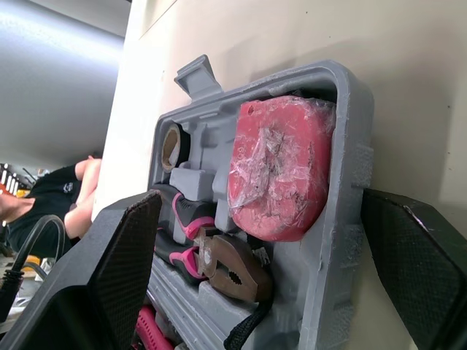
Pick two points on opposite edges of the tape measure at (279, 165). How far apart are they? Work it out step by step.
True size ≈ 5.2 cm
Opposite edges: (272, 240), (287, 95)
Size in the image = √((287 - 272)² + (240 - 95)²) = 146 px
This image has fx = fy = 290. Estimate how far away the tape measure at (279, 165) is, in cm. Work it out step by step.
Distance = focal length · true size / size in the image = 290 · 5.2 / 146 = 10.3 cm
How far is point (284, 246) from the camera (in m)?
0.12
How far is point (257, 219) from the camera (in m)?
0.11
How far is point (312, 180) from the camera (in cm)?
8.9
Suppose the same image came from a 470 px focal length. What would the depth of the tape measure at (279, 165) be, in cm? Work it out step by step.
Distance = focal length · true size / size in the image = 470 · 5.2 / 146 = 16.7 cm
